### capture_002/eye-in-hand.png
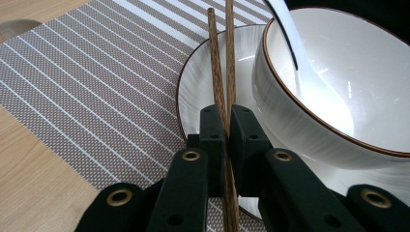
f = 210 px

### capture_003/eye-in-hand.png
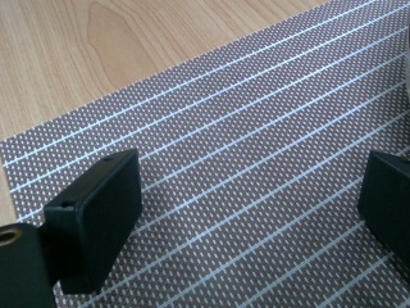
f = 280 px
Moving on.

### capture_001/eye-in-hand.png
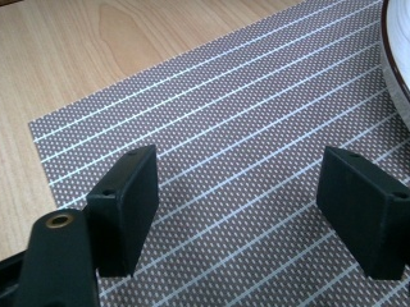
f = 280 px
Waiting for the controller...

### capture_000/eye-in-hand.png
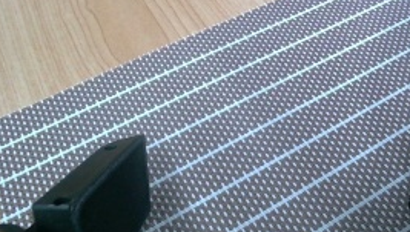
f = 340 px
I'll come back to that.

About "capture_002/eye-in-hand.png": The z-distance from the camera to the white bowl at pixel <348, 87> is 6.1 inches.
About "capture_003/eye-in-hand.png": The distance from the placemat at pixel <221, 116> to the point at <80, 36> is 3.6 inches.
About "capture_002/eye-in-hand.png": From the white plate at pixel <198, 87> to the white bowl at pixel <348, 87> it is 4.5 inches.
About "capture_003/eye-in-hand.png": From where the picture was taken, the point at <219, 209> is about 4.0 inches away.
